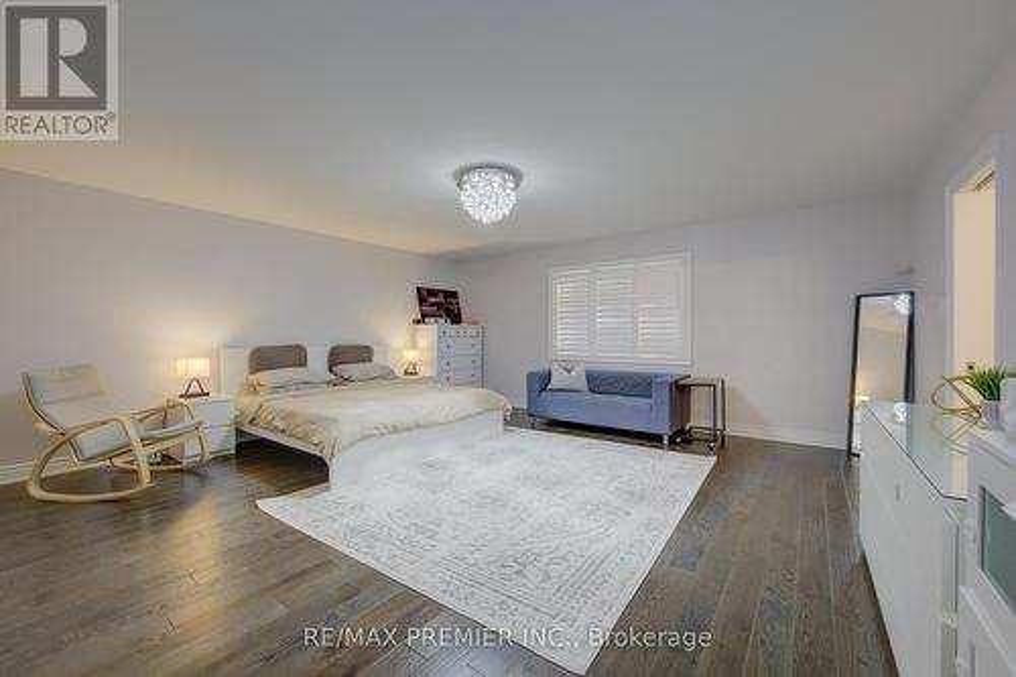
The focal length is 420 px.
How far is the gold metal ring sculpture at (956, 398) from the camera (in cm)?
165.5
